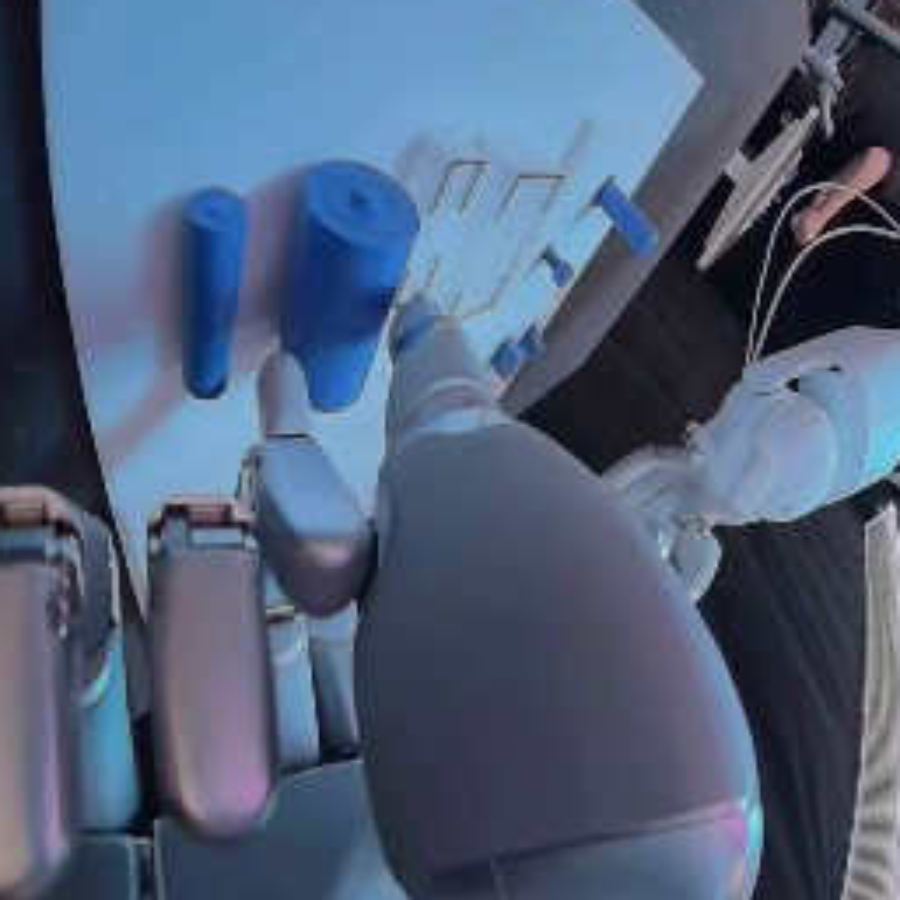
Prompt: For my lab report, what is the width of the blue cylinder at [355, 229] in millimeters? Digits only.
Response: 28

